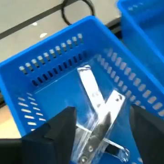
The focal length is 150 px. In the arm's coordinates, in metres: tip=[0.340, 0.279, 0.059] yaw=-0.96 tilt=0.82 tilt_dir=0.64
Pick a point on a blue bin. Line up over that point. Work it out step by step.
Blue bin: at (47, 68)
Where the gripper would land: (100, 121)
Gap right in the image ≈ -0.059 m
Gap up in the image ≈ 0.057 m
Image right, in the arm's axes = (cos(yaw), sin(yaw)) = (cos(-0.96), sin(-0.96)) = (0.574, -0.819)
Image up, in the arm's axes = (-sin(yaw), cos(yaw)) = (0.819, 0.574)
Move = gap right * image right + gap up * image up = -0.059 * (0.574, -0.819) + 0.057 * (0.819, 0.574) = (0.013, 0.081) m
Target = tip + move = (0.340, 0.279) + (0.013, 0.081) = (0.353, 0.360) m
Distance to move = sqrt(0.013^2 + 0.081^2) = 0.082 m
Already lined up (within 0.02 m)? 0.082 >= 0.02, so no
